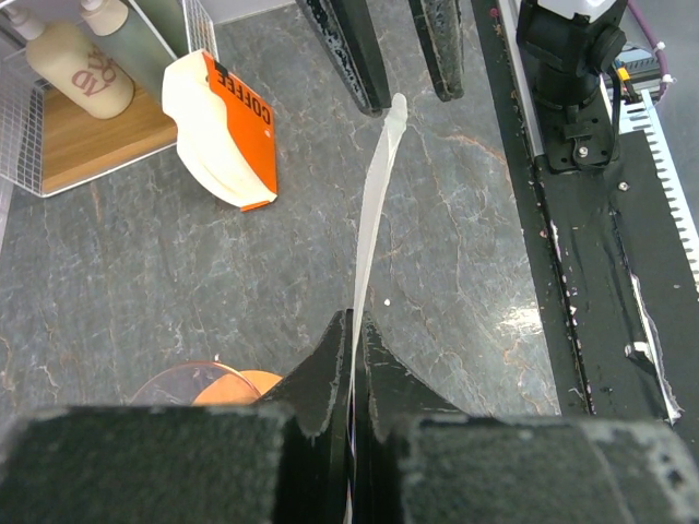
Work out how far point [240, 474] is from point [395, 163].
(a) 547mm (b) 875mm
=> (a)
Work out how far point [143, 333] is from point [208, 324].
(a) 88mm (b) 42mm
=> (a)
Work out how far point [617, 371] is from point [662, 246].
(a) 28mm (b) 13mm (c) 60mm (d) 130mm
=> (d)
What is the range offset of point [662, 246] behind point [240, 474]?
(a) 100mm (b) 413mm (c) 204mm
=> (b)
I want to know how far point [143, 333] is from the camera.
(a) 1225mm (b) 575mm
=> (b)
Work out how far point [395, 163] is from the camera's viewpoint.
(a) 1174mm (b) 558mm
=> (b)
